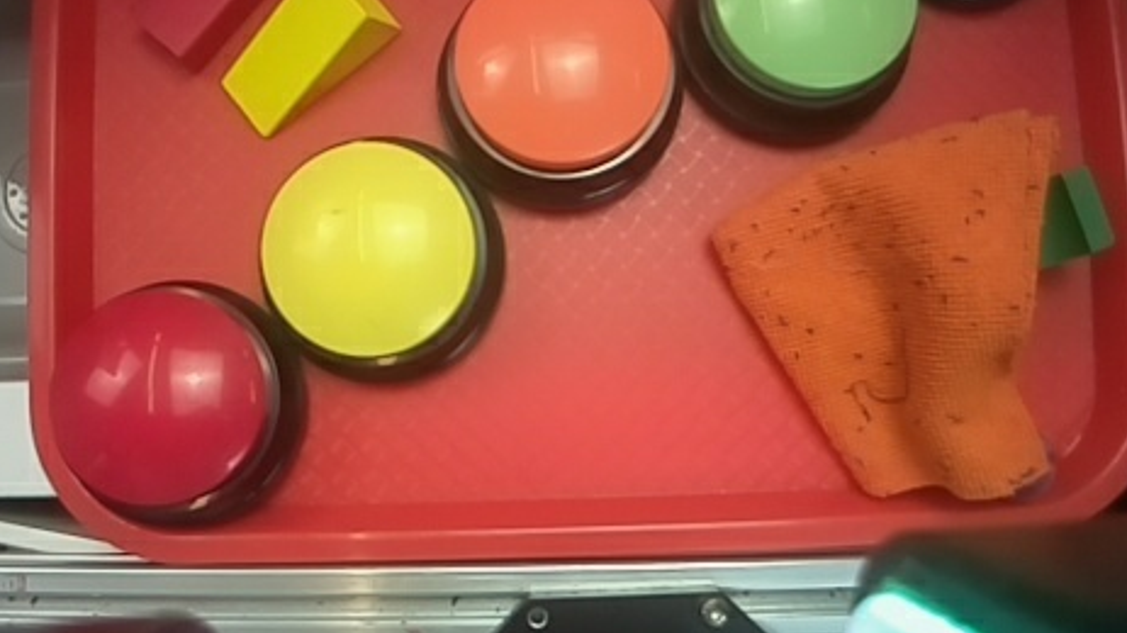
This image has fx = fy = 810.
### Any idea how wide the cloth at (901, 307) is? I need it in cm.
That'd be about 9.4 centimetres.

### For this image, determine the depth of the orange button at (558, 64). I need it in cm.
Somewhere near 26.1 centimetres.

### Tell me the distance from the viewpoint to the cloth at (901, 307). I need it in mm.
Close to 260 millimetres.

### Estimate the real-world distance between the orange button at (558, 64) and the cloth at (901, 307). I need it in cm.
Around 13.8 centimetres.

